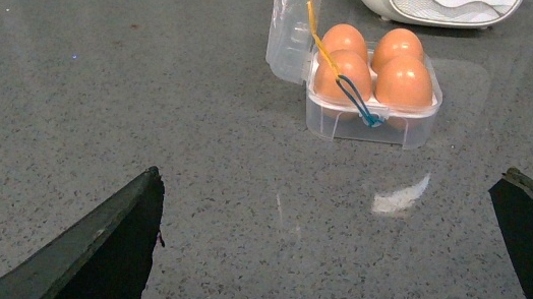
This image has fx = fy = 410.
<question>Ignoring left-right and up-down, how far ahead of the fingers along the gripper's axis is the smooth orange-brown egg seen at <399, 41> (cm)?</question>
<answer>23.0 cm</answer>
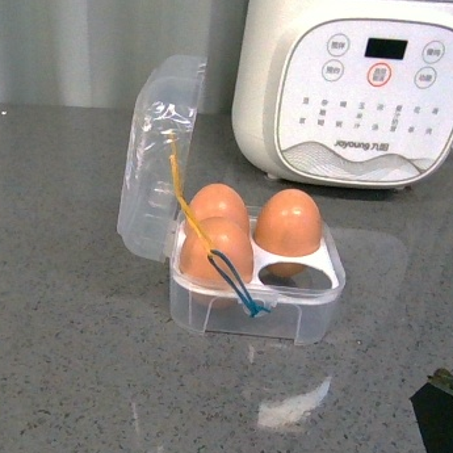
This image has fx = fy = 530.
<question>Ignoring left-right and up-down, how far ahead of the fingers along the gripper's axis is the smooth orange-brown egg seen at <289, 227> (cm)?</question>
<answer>21.8 cm</answer>
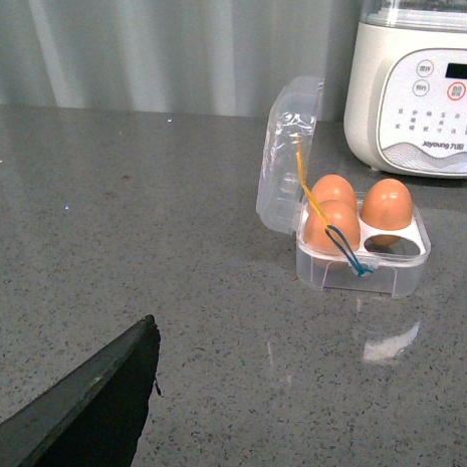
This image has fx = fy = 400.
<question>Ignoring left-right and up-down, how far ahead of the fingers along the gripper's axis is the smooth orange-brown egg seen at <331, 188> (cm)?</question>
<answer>22.7 cm</answer>
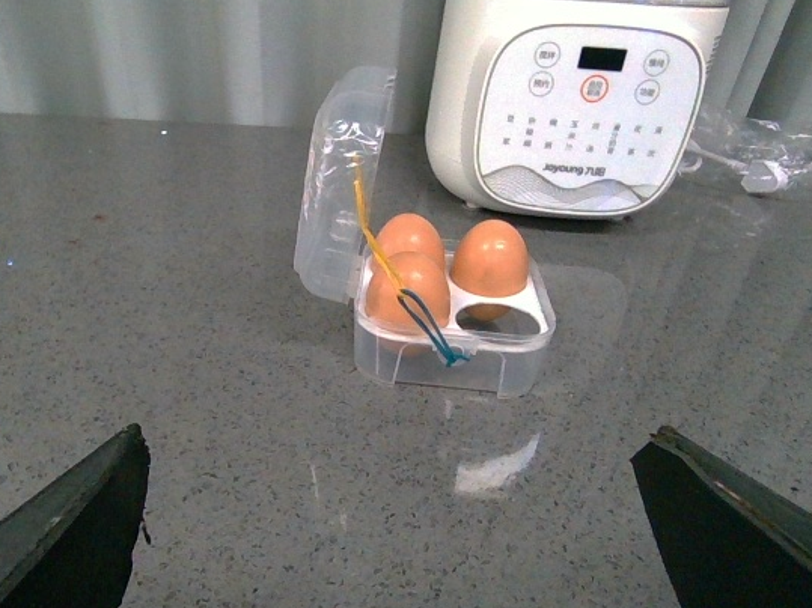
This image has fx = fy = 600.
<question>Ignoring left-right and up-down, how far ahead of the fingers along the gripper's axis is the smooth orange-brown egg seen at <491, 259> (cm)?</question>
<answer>21.9 cm</answer>
